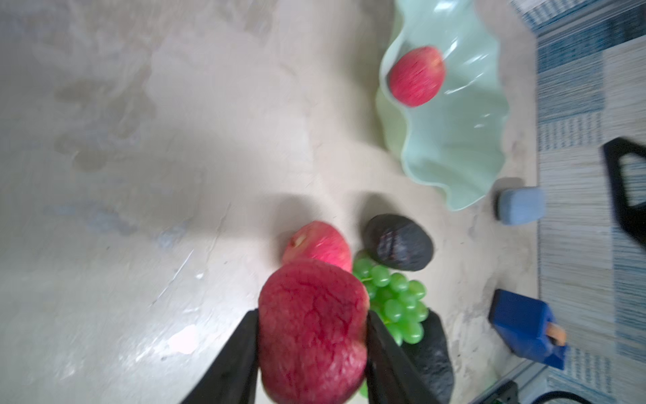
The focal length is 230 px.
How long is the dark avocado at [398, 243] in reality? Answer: approximately 7.5 cm
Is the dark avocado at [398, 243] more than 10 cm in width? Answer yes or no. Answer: no
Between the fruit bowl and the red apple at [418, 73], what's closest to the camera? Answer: the red apple
